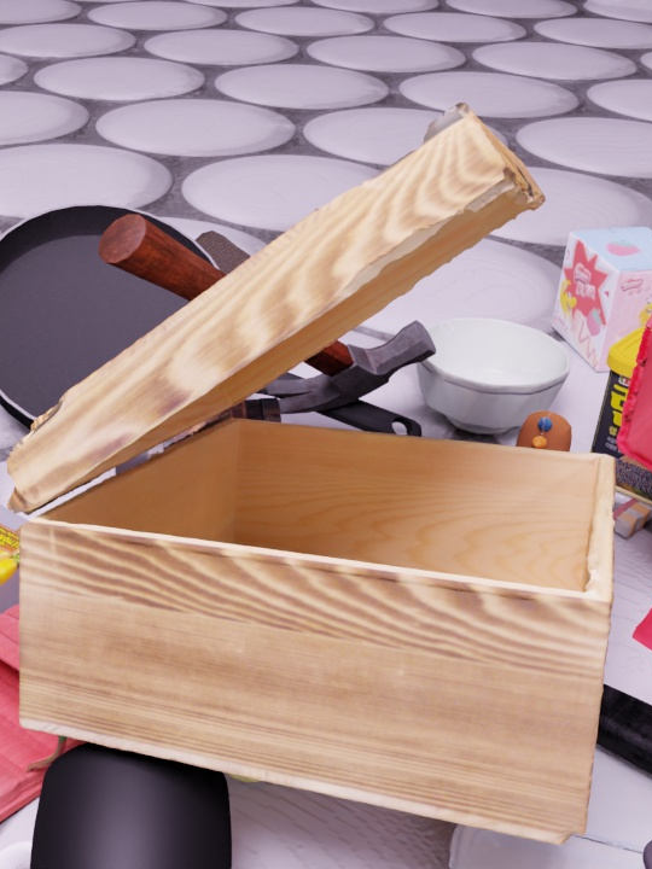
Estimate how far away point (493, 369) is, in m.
0.826
